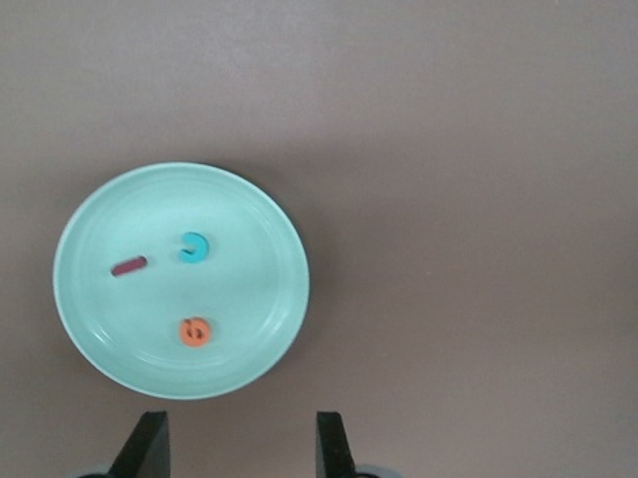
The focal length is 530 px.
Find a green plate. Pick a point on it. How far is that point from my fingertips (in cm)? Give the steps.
Where the fingertips would meet: pixel (241, 439), depth ≈ 16.4 cm
Green plate: pixel (247, 288), depth ≈ 43.8 cm
Ahead = object depth - fingertip depth = 43.8 - 16.4 = 27.4 cm
Right of the fingertips ≈ -1.2 cm
Down from the fingertips ≈ -2.3 cm
Total distance = sqrt(ahead^2 + right^2 + down^2) = sqrt(27.4^2 + (-1.2)^2 + (-2.3)^2) = 27.5 cm
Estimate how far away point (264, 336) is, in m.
0.443
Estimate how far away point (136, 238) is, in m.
0.419
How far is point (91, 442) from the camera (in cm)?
47.2
